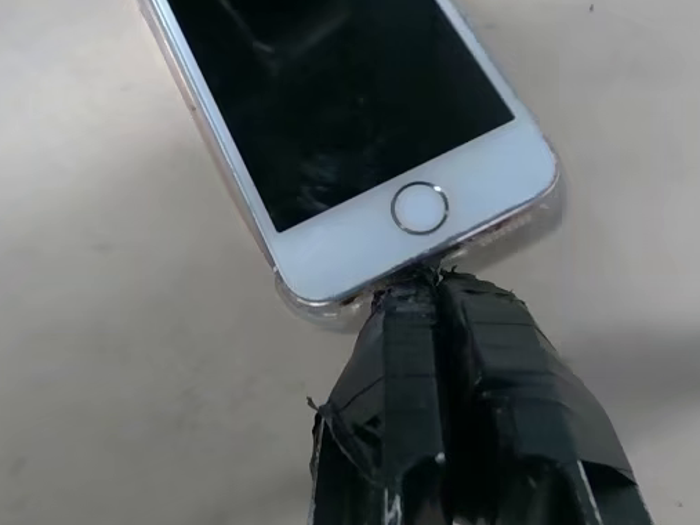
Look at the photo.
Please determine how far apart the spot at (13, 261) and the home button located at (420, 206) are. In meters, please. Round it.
0.09 m
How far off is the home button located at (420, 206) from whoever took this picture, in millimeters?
101 mm
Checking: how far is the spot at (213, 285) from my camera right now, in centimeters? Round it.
11 cm
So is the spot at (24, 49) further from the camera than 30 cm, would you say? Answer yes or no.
no
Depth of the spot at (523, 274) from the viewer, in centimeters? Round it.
10 cm
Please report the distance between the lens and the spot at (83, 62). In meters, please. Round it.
0.12 m
